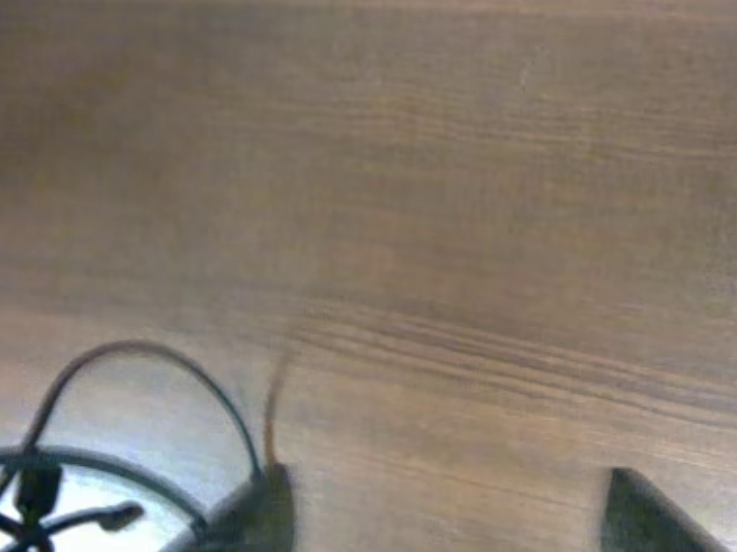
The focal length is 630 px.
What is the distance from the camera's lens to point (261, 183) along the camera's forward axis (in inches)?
20.37

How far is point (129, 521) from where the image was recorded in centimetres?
52.3

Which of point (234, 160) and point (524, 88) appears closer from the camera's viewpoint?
point (524, 88)

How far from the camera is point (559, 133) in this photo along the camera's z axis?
0.441m

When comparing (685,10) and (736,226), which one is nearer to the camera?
(736,226)

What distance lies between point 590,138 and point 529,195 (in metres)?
0.059

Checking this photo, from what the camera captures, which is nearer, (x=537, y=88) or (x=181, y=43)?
(x=537, y=88)

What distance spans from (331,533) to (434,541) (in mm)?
77

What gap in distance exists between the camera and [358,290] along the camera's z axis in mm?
479

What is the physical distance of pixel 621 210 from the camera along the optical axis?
420 mm

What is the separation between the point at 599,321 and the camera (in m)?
0.417

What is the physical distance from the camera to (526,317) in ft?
1.427

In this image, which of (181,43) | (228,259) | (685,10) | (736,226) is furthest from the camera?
(181,43)

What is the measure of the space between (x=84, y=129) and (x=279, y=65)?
0.613 ft

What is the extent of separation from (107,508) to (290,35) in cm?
40.6

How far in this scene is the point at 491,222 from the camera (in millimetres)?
451

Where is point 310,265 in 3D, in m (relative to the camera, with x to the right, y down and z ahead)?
(-0.043, -0.008, 0.495)

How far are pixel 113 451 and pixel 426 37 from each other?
16.18 inches

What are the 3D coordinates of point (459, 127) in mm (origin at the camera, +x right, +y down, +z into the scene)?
(69, -111, 467)

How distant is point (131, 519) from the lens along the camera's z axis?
1.713ft

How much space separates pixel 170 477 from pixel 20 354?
17.7 centimetres

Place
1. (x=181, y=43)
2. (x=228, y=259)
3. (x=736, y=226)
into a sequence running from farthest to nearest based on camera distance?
1. (x=181, y=43)
2. (x=228, y=259)
3. (x=736, y=226)

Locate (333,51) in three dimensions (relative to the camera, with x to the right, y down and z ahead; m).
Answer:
(-0.026, -0.179, 0.509)
